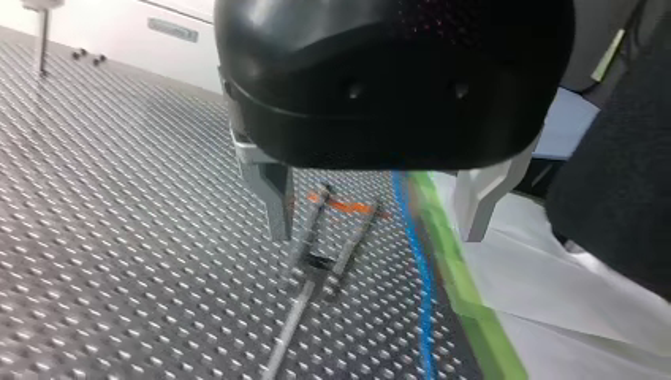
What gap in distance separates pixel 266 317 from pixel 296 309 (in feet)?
0.433

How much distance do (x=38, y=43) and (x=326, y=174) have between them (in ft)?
1.361

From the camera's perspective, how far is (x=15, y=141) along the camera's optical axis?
483 millimetres

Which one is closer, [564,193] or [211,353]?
[211,353]

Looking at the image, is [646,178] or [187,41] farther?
[187,41]

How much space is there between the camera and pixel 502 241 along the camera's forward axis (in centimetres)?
72.2

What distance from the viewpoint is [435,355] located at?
16.34 inches

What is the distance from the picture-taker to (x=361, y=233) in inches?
22.01

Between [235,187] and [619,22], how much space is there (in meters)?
1.091

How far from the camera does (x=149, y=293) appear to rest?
0.362 meters

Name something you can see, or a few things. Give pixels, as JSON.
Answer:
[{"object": "orange-tipped clip", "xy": [348, 208]}]

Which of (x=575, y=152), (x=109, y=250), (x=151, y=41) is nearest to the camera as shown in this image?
(x=109, y=250)

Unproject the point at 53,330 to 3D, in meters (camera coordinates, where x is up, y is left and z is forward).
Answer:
(-0.079, 0.183, 0.306)

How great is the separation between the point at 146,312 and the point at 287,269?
137mm

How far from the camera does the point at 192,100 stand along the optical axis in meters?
0.759

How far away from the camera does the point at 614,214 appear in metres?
0.788

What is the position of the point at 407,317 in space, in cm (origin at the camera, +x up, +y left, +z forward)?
(-10.5, -6.2, 44.8)

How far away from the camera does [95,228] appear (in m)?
0.407
